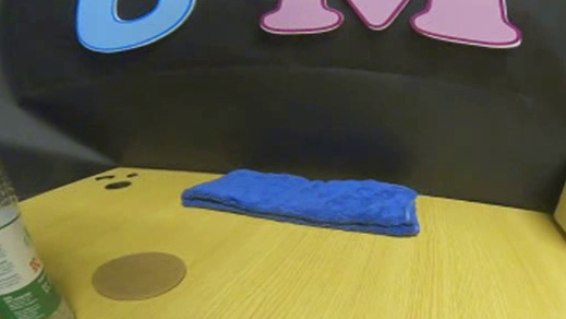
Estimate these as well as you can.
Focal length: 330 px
Given the spot at pixel [239, 197] and the spot at pixel [365, 296], return the one farther from the camera. The spot at pixel [239, 197]
Tell me the distance from the viewpoint to the spot at pixel [449, 145]. Approx. 444 millimetres
What's the z-distance of the spot at pixel [412, 42] from the camera? Approx. 396 millimetres
How far off is the spot at pixel [202, 71] from whoever took this picture? Approx. 525 millimetres
Need depth of the spot at pixel [110, 65] from the camera. Approx. 575 millimetres
